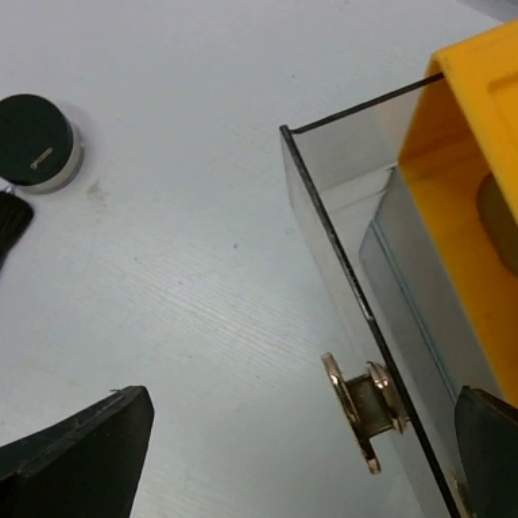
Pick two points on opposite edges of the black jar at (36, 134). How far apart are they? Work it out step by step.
Real span ≈ 6.1 cm
Edge pixels: (2, 179), (58, 108)
Apparent span = sqrt((58 - 2)^2 + (179 - 108)^2) = 90 px
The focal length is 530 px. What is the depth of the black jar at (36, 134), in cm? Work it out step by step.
Distance from the camera = focal length * real span / apparent span = 530 * 6.1 / 90 = 35.9 cm
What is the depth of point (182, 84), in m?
0.385
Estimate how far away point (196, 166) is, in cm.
37.8
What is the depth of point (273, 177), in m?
0.377
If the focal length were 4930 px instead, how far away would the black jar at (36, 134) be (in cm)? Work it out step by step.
Distance from the camera = focal length * real span / apparent span = 4930 * 6.1 / 90 = 334.1 cm
